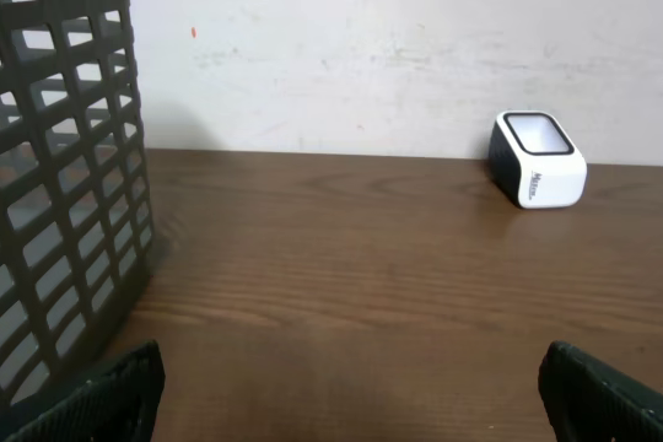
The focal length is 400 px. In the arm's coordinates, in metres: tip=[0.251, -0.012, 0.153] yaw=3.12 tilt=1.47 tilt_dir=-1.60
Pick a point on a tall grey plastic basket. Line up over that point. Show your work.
Tall grey plastic basket: at (38, 210)
Where the gripper would land: below the picture
Offset right in the picture ≈ -0.149 m
Offset up in the picture ≈ 0.104 m
Picture right, in the arm's axes = (cos(yaw), sin(yaw)) = (cos(3.12), sin(3.12)) = (-1.000, 0.022)
Picture up, in the arm's axes = (-sin(yaw), cos(yaw)) = (-0.022, -1.000)
Move = offset right × picture right + offset up × picture up = -0.149 × (-1.000, 0.022) + 0.104 × (-0.022, -1.000) = (0.147, -0.107) m
Goal = tip + move = (0.251, -0.012) + (0.147, -0.107) = (0.398, -0.119) m
Length of the move = √(0.147² + (-0.107)²) = 0.182 m
Lined up to begin with (within 0.02 m)? 0.182 ≥ 0.02, so no
